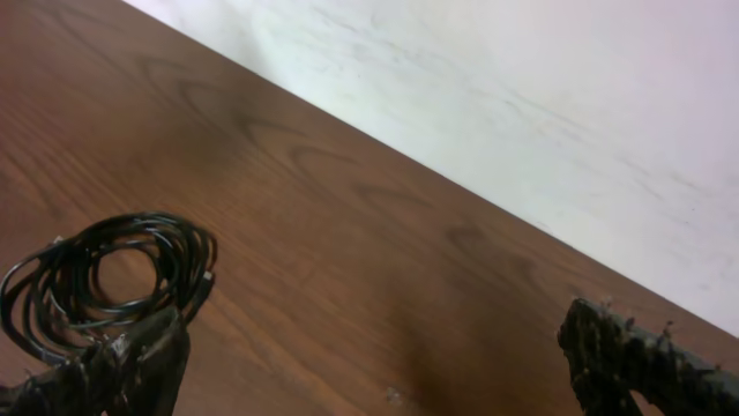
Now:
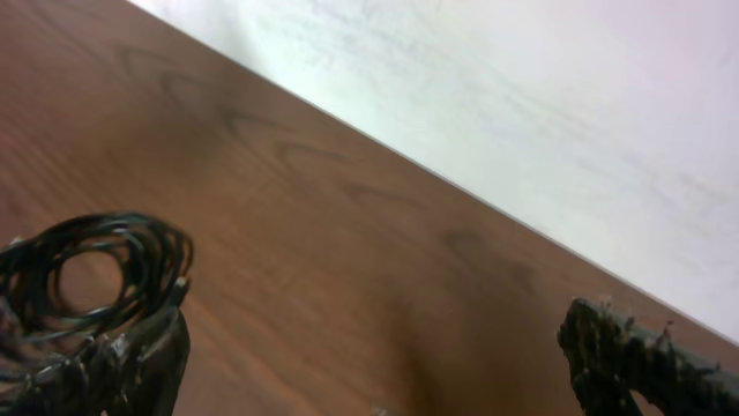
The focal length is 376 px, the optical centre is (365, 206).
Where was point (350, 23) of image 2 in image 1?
[359, 33]
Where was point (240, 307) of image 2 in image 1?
[262, 299]
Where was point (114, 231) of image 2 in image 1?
[145, 230]
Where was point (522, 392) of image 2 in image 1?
[524, 376]
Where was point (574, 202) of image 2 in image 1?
[572, 200]
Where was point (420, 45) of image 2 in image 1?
[426, 54]
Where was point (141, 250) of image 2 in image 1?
[170, 247]
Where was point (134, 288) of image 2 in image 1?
[166, 282]
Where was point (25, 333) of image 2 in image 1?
[70, 322]
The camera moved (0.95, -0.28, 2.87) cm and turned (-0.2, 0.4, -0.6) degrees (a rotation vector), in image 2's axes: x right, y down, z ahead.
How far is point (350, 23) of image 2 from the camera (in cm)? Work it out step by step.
Same point in image 1: (359, 33)
Lens distortion: small
With the camera's turn undone = (359, 33) rotated by (0.2, -0.4, 0.6) degrees = (358, 31)
Parallax in x = 358 - 350 = 8 px, too small to triangulate
Depth by eye ≈ 45.6 cm
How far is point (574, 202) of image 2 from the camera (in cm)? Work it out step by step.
Same point in image 1: (572, 200)
Lens distortion: small
With the camera's turn undone = (572, 200) rotated by (0.2, -0.4, 0.6) degrees = (569, 201)
Parallax in x = 569 - 574 = -5 px, too small to triangulate
Depth by eye ≈ 45.5 cm
